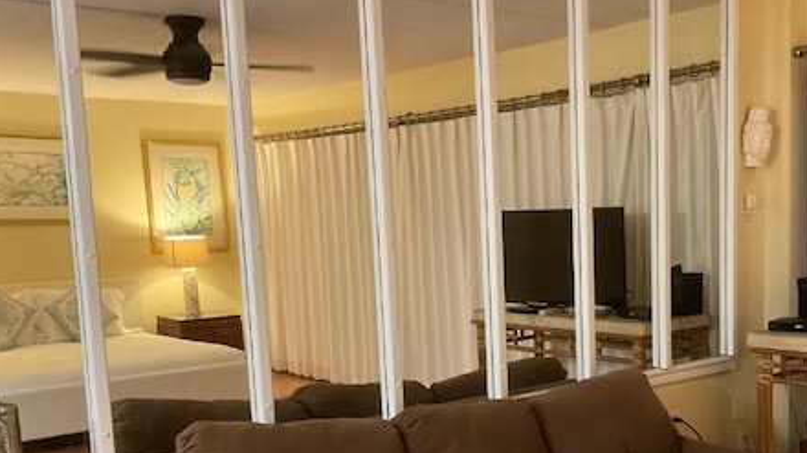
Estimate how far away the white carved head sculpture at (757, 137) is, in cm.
455.9
